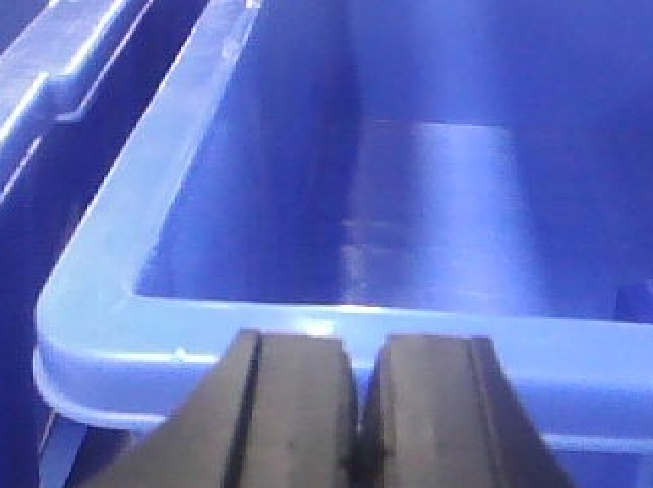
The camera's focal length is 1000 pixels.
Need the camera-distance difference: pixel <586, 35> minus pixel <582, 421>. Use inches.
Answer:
17.5 inches
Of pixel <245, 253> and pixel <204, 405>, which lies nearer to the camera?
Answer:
pixel <204, 405>
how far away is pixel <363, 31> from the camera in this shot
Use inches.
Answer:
24.2 inches
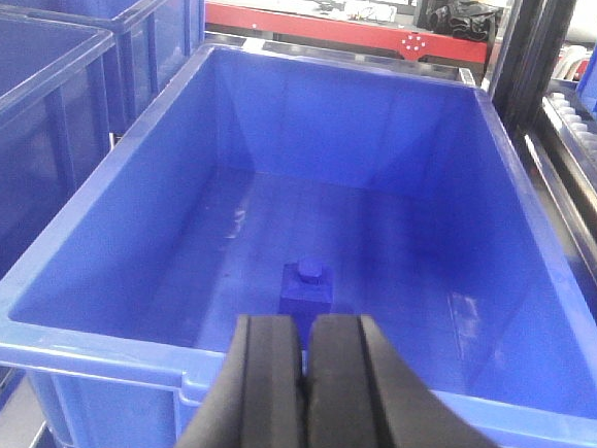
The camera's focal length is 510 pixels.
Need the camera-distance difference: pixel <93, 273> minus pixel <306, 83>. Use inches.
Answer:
-10.6 inches
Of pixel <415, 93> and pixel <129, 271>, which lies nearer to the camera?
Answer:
pixel <129, 271>
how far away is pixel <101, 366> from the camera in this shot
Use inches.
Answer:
10.6 inches
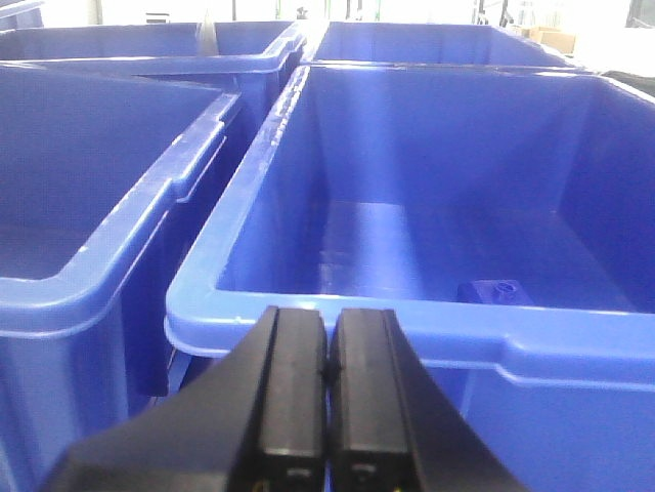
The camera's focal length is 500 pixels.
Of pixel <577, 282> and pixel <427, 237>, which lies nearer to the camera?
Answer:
pixel <577, 282>
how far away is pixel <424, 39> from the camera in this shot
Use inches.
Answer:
40.6 inches
